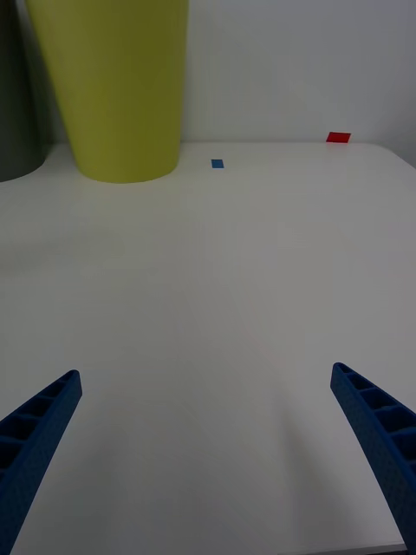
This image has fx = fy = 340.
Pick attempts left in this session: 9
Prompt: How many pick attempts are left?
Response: There are 9 pick attempts left.

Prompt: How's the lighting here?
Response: Dim, with soft shadows

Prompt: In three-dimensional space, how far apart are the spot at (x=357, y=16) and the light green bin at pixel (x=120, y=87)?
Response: 0.393 meters

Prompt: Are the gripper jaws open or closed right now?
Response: The gripper jaws are open.

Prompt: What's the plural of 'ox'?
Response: Oxen

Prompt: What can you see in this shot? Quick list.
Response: Yellow-green container, dark container, blue and red markers, white table, blue gripper fingers

